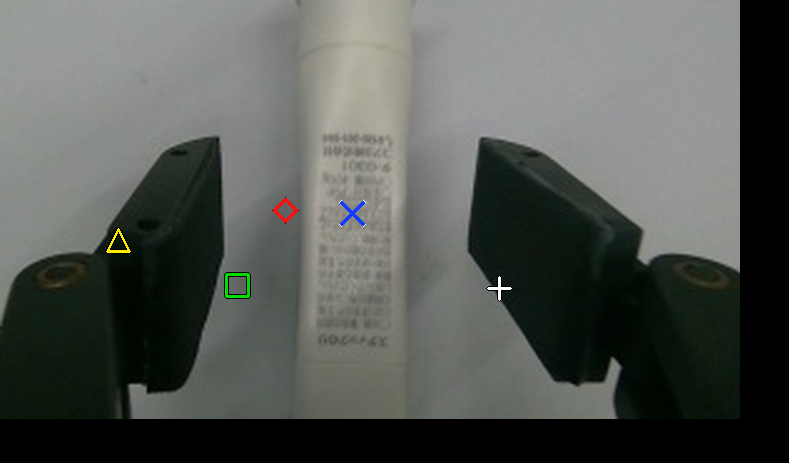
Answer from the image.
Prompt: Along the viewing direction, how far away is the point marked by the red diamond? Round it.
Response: 5 in

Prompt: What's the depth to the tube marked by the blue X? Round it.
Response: 4 in

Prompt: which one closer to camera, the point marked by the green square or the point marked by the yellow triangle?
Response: the point marked by the yellow triangle

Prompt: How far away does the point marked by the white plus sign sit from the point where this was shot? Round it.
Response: 4 in

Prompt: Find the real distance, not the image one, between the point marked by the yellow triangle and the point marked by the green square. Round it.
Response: 2 in

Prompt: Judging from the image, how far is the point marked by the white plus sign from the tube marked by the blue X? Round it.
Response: 1 in

